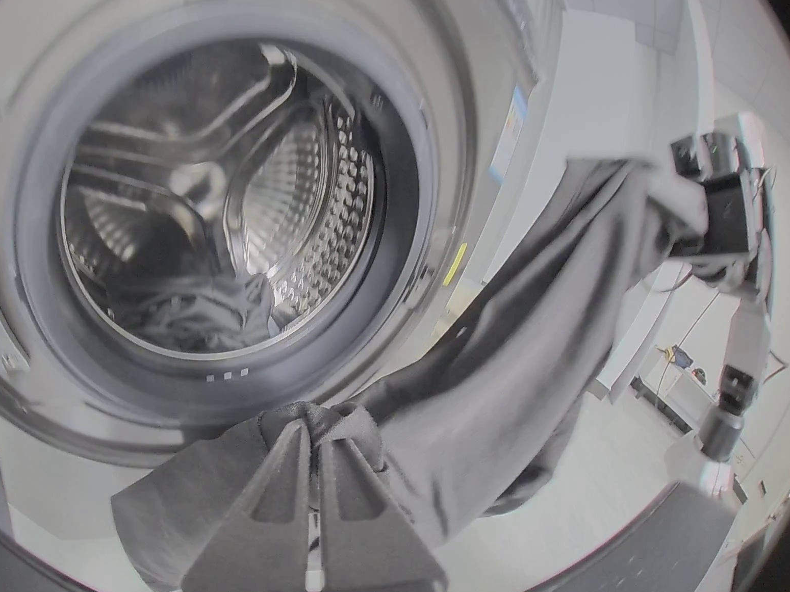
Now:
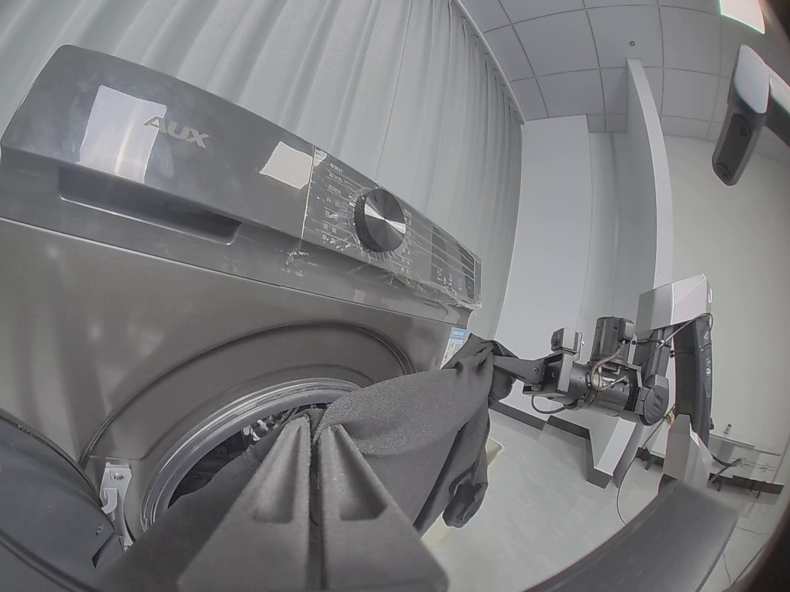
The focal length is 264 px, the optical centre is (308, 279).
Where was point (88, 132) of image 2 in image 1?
out of view
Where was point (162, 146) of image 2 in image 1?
out of view
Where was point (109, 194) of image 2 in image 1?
out of view
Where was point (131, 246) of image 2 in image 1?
out of view
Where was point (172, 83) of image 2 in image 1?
out of view
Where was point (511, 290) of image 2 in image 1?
[534, 177]
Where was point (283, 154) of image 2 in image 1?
out of view
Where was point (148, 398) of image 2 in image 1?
out of view
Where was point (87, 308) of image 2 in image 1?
out of view
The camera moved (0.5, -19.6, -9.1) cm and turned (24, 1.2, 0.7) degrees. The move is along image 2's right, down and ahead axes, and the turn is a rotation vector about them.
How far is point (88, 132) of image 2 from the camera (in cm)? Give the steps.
Same point in image 1: out of view, so can't triangulate
Estimated depth ≈ 11.3 cm
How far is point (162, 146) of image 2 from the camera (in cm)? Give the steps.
Same point in image 1: out of view, so can't triangulate
Estimated depth ≈ 14.1 cm
